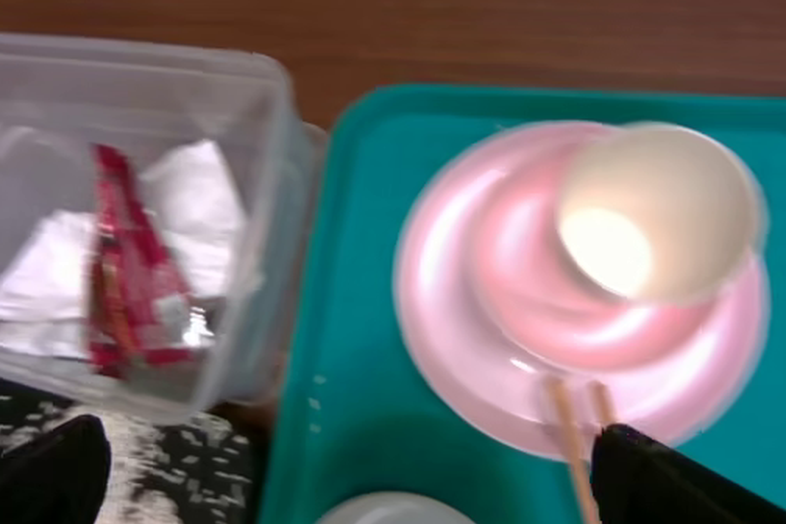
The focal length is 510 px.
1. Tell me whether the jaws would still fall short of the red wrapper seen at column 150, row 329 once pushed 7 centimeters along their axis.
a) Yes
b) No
a)
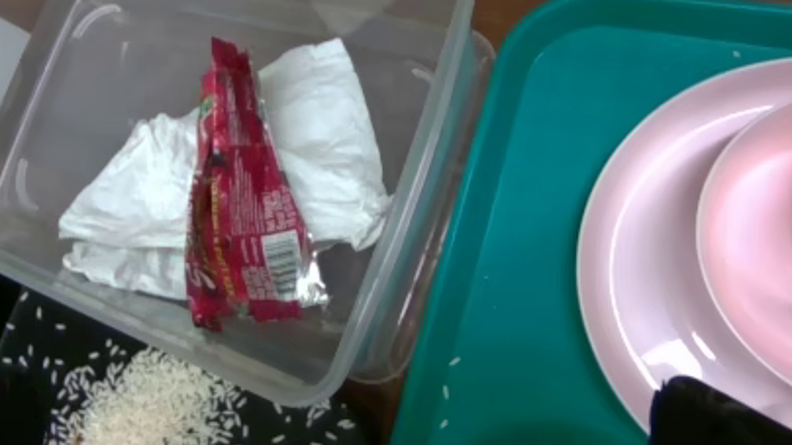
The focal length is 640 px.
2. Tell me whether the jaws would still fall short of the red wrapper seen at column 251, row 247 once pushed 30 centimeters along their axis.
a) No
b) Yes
a)
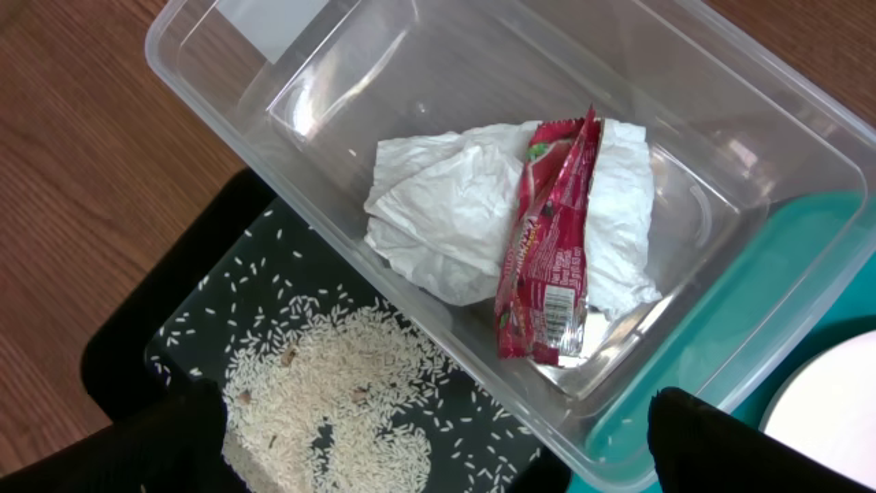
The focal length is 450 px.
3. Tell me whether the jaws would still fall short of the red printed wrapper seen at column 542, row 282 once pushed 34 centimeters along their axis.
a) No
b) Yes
a)
